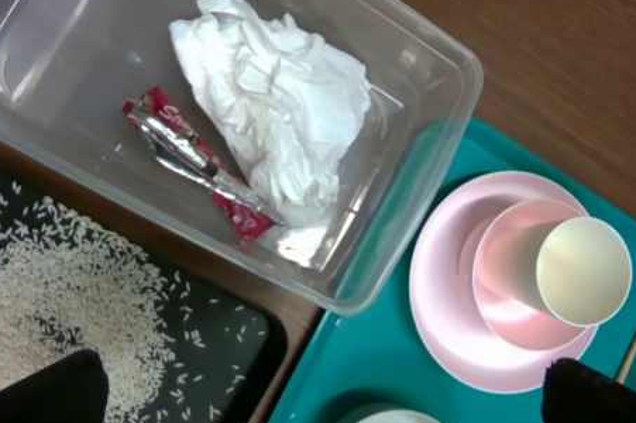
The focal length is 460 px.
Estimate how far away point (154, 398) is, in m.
0.344
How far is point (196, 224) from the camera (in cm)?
34.7
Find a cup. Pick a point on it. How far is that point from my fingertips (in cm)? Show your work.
Where the fingertips would meet: pixel (323, 376), depth ≈ 9.5 cm
Cup: pixel (556, 262), depth ≈ 32.5 cm
Forward = object depth - fingertip depth = 32.5 - 9.5 = 23.0 cm
Right of the fingertips ≈ 16.3 cm
Down from the fingertips ≈ 0.1 cm
Straight-line distance = √(forward² + right² + down²) = √(23.0² + 16.3² + 0.1²) = 28.2 cm
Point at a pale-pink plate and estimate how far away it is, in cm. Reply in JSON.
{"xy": [497, 367], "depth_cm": 39.5}
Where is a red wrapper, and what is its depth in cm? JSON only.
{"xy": [251, 222], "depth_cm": 34.3}
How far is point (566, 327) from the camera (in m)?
0.364
